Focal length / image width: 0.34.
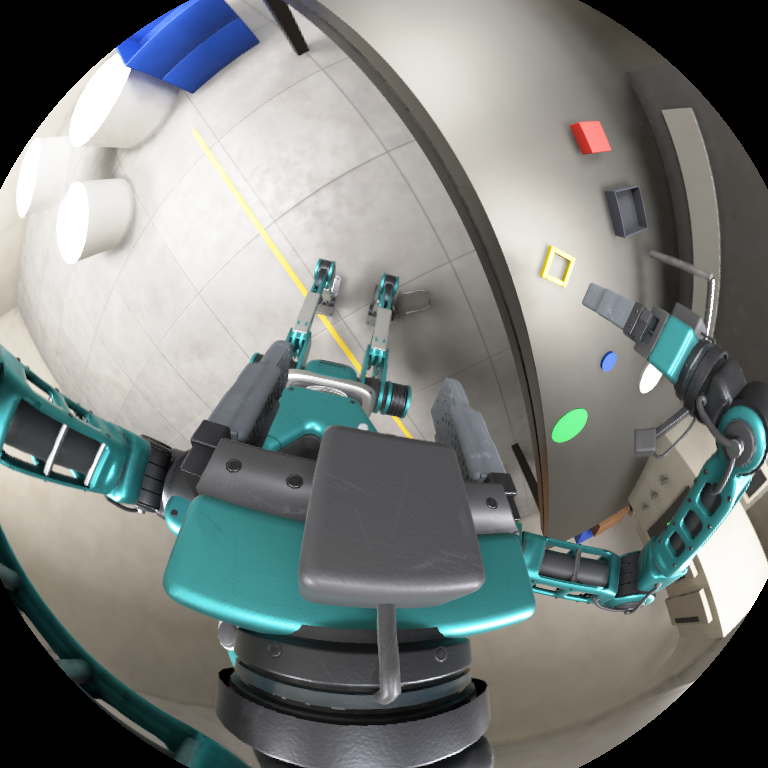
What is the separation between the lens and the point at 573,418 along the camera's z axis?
0.515m

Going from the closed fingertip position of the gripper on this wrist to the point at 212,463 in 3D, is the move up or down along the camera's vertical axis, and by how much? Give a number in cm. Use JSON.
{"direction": "down", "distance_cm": 2.5}

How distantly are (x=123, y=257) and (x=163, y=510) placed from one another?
1823mm

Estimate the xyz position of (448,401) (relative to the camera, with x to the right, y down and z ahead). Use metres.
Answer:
(0.037, 0.010, 0.146)

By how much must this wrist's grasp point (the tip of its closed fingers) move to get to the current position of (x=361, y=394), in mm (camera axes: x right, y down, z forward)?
(-36, 25, 381)

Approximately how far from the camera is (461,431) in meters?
0.119

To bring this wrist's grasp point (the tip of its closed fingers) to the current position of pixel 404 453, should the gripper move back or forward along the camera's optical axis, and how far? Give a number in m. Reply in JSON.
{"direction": "back", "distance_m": 0.105}

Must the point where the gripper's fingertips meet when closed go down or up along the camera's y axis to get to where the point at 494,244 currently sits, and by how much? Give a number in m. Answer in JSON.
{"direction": "up", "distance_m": 0.209}

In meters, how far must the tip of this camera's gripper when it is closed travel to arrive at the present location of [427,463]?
0.109

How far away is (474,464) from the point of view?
0.102 m

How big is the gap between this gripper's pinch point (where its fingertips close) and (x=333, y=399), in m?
0.274

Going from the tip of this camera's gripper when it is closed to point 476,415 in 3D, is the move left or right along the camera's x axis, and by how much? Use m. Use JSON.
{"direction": "right", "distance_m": 0.060}

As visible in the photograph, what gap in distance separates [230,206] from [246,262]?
31.3cm

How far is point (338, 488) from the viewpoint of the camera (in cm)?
4.2

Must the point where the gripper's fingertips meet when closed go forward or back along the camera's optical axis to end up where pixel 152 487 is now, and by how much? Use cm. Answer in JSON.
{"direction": "forward", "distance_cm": 5.6}

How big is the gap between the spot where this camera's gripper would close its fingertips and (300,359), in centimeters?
45.9

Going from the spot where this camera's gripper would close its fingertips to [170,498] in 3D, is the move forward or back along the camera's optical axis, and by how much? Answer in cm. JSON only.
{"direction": "forward", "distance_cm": 4.1}

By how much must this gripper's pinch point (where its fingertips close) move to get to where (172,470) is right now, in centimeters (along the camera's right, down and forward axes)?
(-23.0, 10.2, 5.7)

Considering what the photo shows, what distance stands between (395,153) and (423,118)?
2.795ft

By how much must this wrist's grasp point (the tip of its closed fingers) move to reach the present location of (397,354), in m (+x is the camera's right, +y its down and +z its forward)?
(0.084, -0.155, 1.227)
